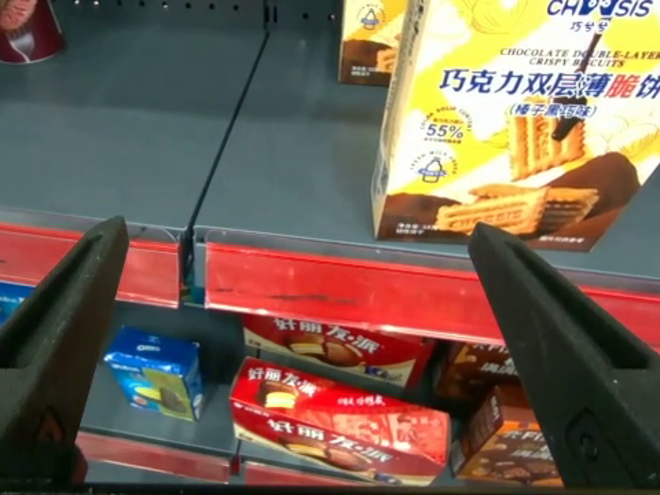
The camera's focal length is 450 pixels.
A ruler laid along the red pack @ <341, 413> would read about 0.243 m.
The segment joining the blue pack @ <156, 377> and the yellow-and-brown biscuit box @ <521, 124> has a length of 0.480 m.
